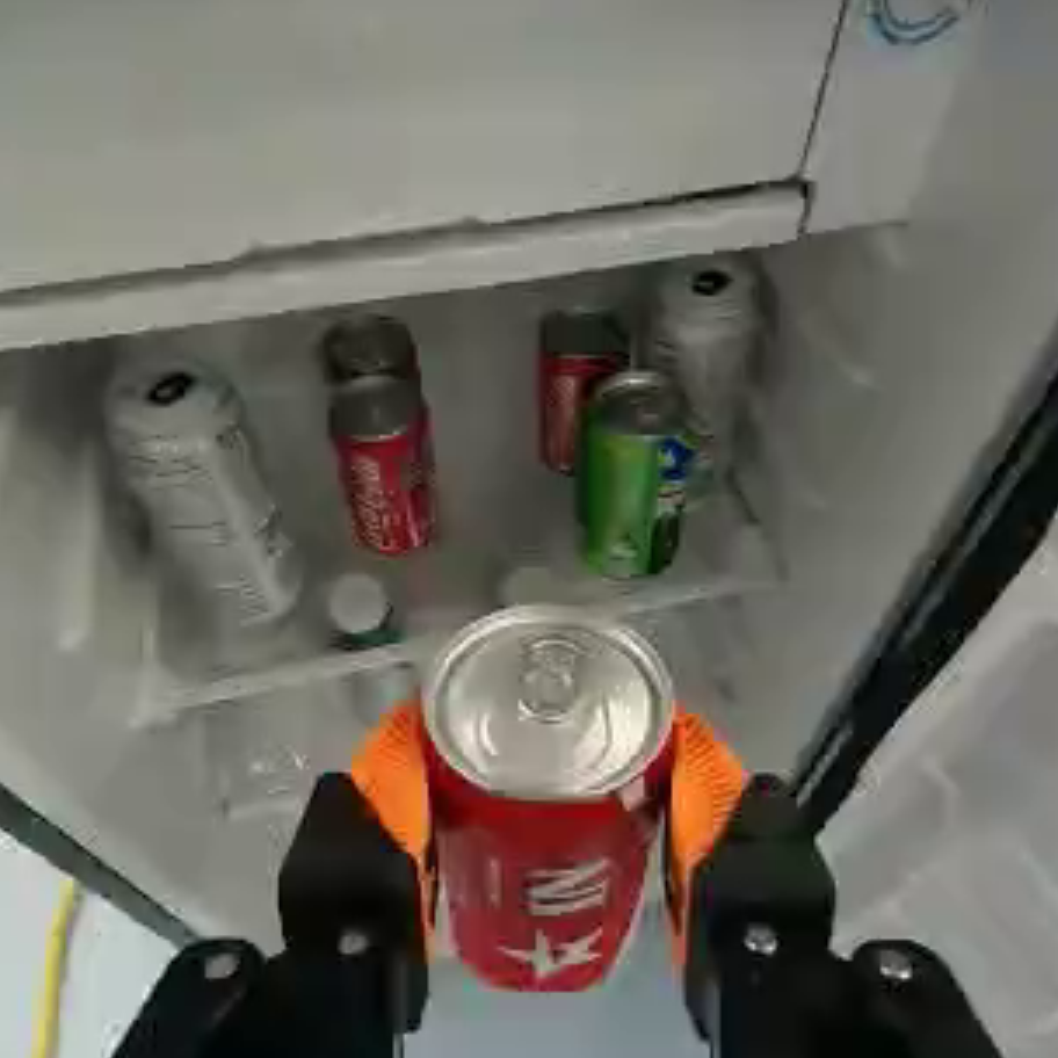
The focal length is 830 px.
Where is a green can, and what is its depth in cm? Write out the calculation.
Position in the image: (631, 478)
Endpoints: (635, 363), (635, 575)
Size in the image = 575 - 363 = 212 px
True size ≈ 12.5 cm
Distance from the camera = focal length * true size / size in the image = 830 * 12.5 / 212 = 48.9 cm
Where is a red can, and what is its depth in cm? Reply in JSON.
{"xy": [551, 868], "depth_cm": 18.2}
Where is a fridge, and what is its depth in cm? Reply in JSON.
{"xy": [280, 88], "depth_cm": 23.6}
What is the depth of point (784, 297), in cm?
43.8
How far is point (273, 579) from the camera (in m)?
0.47
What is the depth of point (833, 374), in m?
0.41
